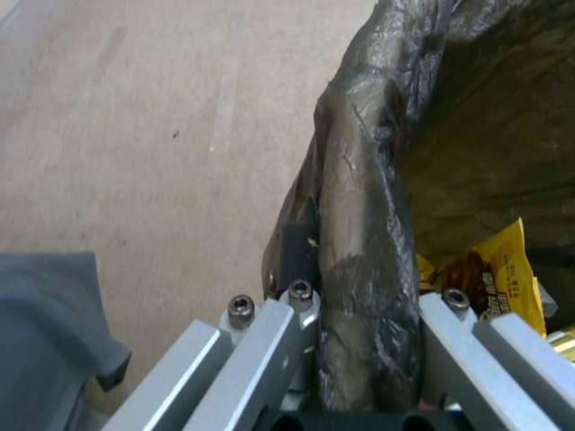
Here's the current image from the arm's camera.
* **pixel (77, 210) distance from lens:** 24.2 inches
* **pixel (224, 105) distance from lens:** 29.8 inches
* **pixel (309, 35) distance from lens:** 35.6 inches
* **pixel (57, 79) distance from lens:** 32.4 inches
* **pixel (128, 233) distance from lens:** 23.0 inches
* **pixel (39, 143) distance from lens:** 27.8 inches
